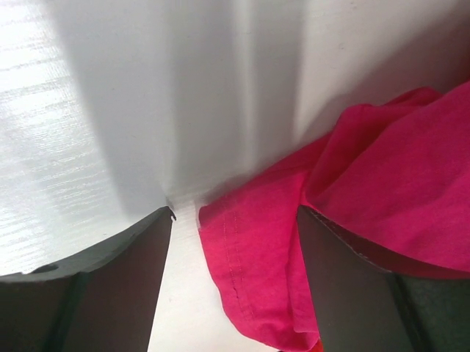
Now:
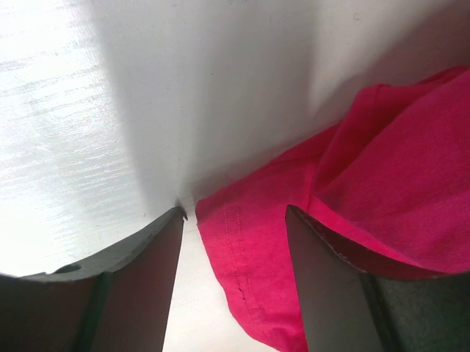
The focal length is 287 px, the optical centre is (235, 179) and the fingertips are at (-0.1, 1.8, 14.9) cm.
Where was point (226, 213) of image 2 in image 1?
[225, 218]
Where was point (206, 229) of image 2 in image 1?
[206, 234]
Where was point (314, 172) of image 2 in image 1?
[305, 181]
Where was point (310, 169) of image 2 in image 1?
[299, 178]
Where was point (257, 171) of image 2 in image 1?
[252, 179]
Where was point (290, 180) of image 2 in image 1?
[283, 188]
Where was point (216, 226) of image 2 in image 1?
[215, 231]
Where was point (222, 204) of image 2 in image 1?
[222, 211]
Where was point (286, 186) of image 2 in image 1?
[279, 193]
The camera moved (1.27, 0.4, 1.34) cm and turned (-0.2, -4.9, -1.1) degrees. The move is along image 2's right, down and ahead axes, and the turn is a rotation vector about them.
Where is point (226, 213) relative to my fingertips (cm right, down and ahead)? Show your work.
Same point in image 1: (225, 218)
Lens distortion: small
Corrected for the turn = (225, 218) rotated by (0.2, 4.9, 1.1) degrees = (249, 217)
Parallax in x = 249 - 226 = 23 px
Pixels from centre = 249 - 235 = 14 px
Depth = (focal length * move right - pixels from centre * move ahead) / parallax = (287 * 1.27 - 14 * 1.34) / 23 = (364.49 - 18.76) / 23 = 345.73 / 23 = 15.0 cm
Right of the camera = (x - centre x) * depth / focal length = (226 - 235) * 15.0 / 287 = -0.5 cm
Down from the camera = (y - centre y) * depth / focal length = (213 - 179) * 15.0 / 287 = 1.8 cm
From the fingertips = (right, down, depth) - fingertips = (-0.5, 1.8, 15.0) - (-0.1, 1.8, 14.9) = (-0.4, 0.0, 0.1) cm
Between the fingers? yes
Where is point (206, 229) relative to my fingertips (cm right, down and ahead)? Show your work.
Same point in image 1: (206, 234)
Lens distortion: small
Corrected for the turn = (206, 234) rotated by (0.2, 4.9, 1.1) degrees = (230, 232)
Parallax in x = 230 - 206 = 24 px
Pixels from centre = 230 - 235 = -5 px
Depth = (focal length * move right - pixels from centre * move ahead) / parallax = (287 * 1.27 - (-5) * 1.34) / 24 = (364.49 - (-6.7)) / 24 = 371.19 / 24 = 15.5 cm
Right of the camera = (x - centre x) * depth / focal length = (206 - 235) * 15.5 / 287 = -1.6 cm
Down from the camera = (y - centre y) * depth / focal length = (229 - 179) * 15.5 / 287 = 2.7 cm
From the fingertips = (right, down, depth) - fingertips = (-1.6, 2.7, 15.5) - (-0.1, 1.8, 14.9) = (-1.5, 0.9, 0.6) cm
Between the fingers? maybe
